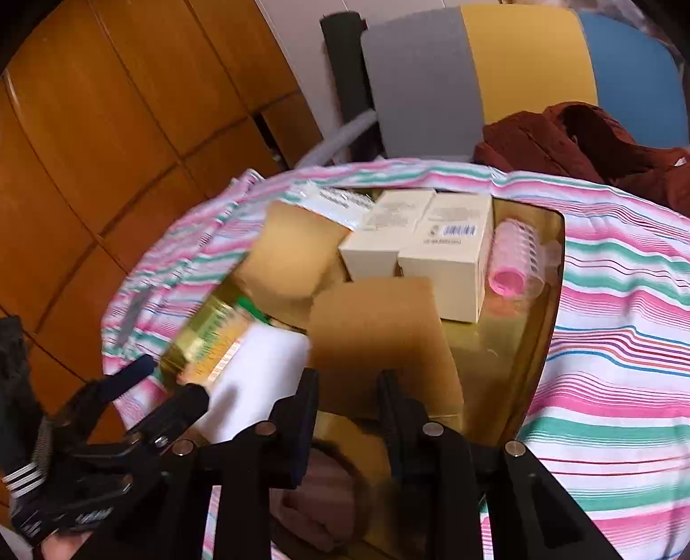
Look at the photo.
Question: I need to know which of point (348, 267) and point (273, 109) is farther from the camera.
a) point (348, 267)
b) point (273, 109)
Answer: b

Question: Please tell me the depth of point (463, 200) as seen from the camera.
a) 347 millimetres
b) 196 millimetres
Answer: b

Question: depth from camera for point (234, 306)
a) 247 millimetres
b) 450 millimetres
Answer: a

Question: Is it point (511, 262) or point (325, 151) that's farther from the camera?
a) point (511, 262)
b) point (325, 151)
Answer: b

